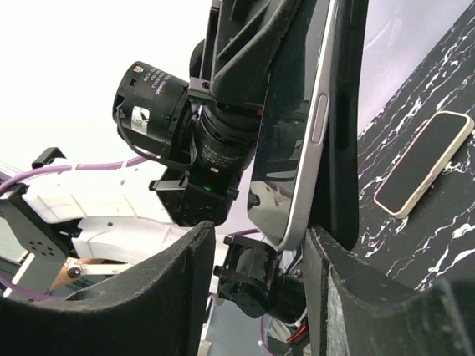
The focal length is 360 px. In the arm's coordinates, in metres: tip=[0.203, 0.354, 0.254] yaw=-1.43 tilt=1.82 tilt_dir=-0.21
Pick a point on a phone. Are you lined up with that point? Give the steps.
Phone: at (446, 131)
Going straight down, the gripper lands at: (262, 232)
Gap right in the image ≈ 0.092 m
Gap up in the image ≈ 0.312 m
Image right, in the arm's axes = (cos(yaw), sin(yaw)) = (cos(-1.43), sin(-1.43)) = (0.140, -0.990)
Image up, in the arm's axes = (-sin(yaw), cos(yaw)) = (0.990, 0.140)
Move = gap right × image right + gap up × image up = 0.092 × (0.140, -0.990) + 0.312 × (0.990, 0.140) = (0.322, -0.047) m
New position = tip + move = (0.203, 0.354) + (0.322, -0.047) = (0.525, 0.307) m
Length of the move = √(0.322² + (-0.047)²) = 0.325 m
Lined up (within 0.02 m)? 0.325 ≥ 0.02, so no
